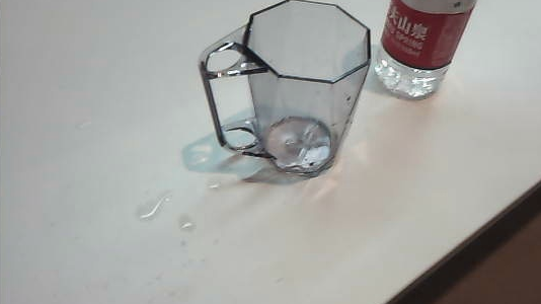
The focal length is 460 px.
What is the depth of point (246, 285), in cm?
29.1
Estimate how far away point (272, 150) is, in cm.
32.6
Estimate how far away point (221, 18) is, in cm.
44.9
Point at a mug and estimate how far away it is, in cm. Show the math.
Pixel: (303, 48)
Edge pixels: (254, 155), (304, 0)
Apparent size = √((304 − 254)² + (155 − 0)²) = 163 px
True size ≈ 11.3 cm
Depth = focal length × true size ÷ apparent size = 460 × 11.3 ÷ 163 = 31.9 cm
